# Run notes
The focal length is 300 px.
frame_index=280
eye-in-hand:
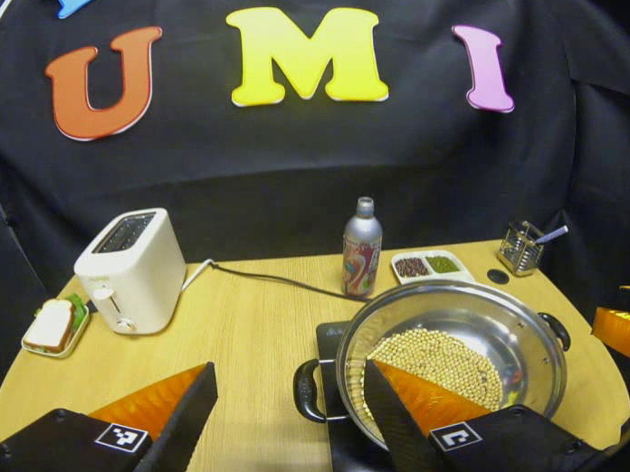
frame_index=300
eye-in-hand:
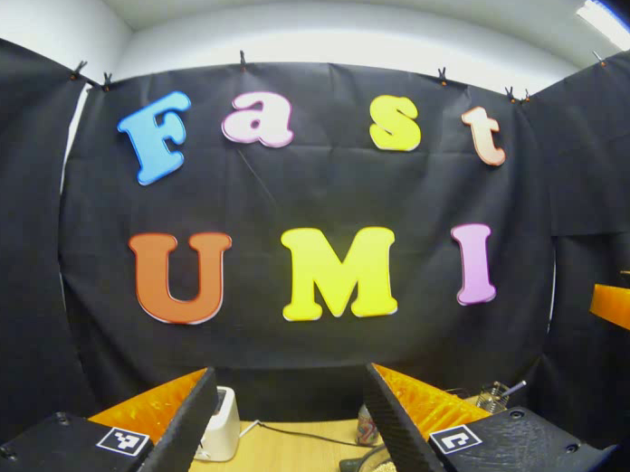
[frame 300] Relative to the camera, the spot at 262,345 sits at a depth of 72.9 centimeters.
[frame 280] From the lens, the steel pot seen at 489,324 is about 30.2 centimeters away.
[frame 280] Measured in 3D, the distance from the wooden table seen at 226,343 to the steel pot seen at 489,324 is 36.9 centimeters.
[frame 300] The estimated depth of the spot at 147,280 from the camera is 71.1 centimeters.
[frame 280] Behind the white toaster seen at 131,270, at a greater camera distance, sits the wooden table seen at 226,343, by 5.4 centimeters.
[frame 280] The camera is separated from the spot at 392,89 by 54.8 centimeters.
